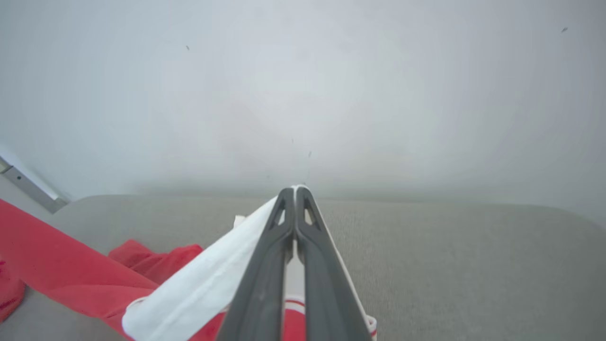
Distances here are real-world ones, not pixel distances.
Report the point-to-point distance between the spot at pixel (x=531, y=301) and the spot at pixel (x=262, y=143).
Answer: 18.2 inches.
The spot at pixel (x=531, y=301) — depth?
Answer: 9.7 inches.
From where the camera stands, is the spot at pixel (x=143, y=174) or the spot at pixel (x=262, y=143) closer?
Answer: The spot at pixel (x=262, y=143).
Let me know the depth of the spot at pixel (x=196, y=142).
Answer: 20.8 inches.
Let me know whether the spot at pixel (x=459, y=233) is farther from the camera than 5.9 inches. (Y/N)
Answer: Y.
